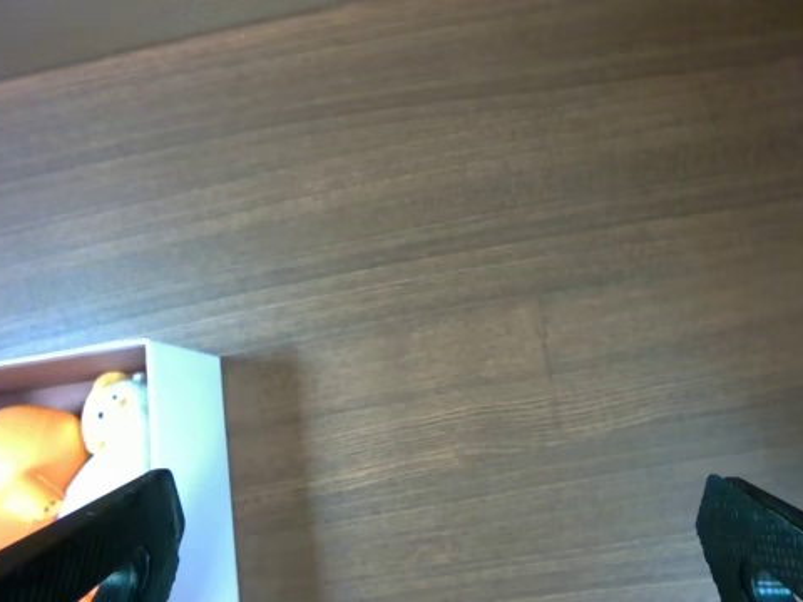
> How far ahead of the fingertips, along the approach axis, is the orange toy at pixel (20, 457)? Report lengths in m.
approx. 0.184m
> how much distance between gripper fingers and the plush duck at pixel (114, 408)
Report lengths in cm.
approx. 33.8cm
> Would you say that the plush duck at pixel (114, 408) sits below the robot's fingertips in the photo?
no
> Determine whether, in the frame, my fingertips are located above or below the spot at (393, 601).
above
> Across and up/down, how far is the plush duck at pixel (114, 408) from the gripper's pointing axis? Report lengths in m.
left by 0.221m and down by 0.139m
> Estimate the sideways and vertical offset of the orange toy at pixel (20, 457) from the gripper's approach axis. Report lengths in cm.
left by 26.5cm and down by 15.2cm
